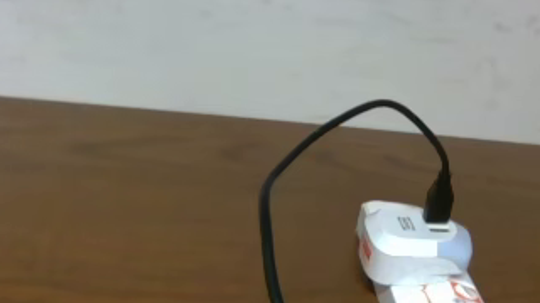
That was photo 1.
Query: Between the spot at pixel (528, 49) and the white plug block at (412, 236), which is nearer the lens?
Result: the white plug block at (412, 236)
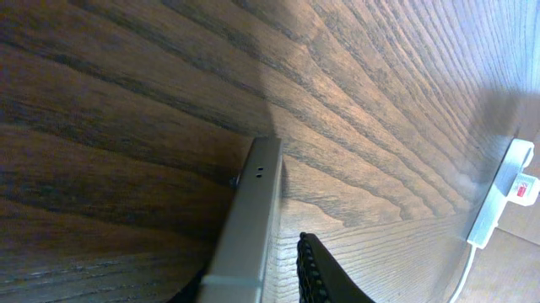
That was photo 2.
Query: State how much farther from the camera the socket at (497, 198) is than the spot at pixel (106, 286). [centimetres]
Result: approx. 40.9cm
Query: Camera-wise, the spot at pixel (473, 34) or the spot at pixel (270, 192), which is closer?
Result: the spot at pixel (270, 192)
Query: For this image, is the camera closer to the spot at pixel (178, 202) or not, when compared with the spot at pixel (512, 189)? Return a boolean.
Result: true
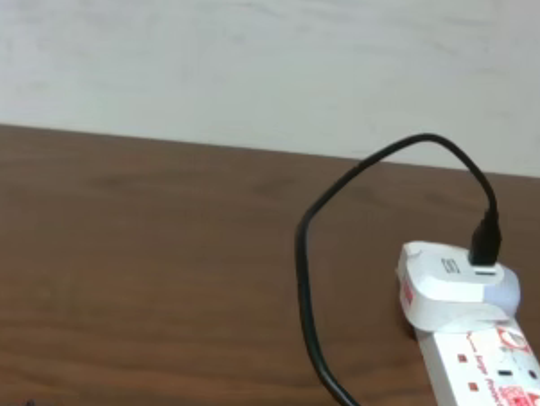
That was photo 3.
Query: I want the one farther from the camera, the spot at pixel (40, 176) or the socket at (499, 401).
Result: the spot at pixel (40, 176)
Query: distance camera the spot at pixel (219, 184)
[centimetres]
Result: approx. 53.7cm
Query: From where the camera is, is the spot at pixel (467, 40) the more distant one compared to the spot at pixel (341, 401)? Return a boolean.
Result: true
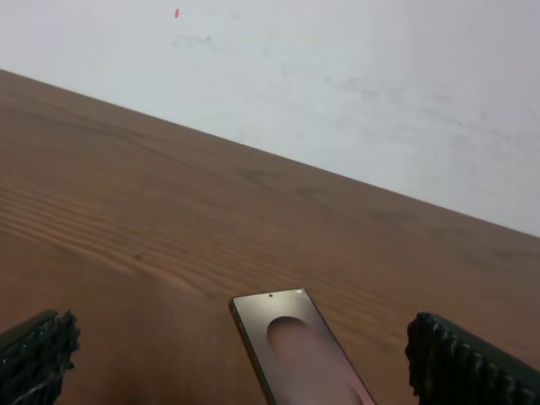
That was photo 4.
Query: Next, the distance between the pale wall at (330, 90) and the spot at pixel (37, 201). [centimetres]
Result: approx. 42.5cm
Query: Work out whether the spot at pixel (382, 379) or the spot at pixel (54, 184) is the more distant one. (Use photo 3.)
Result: the spot at pixel (54, 184)
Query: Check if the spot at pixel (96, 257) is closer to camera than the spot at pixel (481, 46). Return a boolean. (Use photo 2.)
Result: true
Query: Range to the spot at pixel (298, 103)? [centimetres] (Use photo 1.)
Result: approx. 61.7cm
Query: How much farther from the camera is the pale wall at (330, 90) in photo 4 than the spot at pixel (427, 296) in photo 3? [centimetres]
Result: 24.1cm
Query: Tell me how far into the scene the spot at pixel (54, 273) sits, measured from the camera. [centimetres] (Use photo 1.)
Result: approx. 35.2cm
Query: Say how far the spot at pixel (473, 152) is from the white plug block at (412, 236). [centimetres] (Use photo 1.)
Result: approx. 30.4cm
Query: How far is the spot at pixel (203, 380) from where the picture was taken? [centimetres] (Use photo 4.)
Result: approx. 25.0cm
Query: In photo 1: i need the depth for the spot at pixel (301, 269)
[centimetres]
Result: approx. 37.7cm
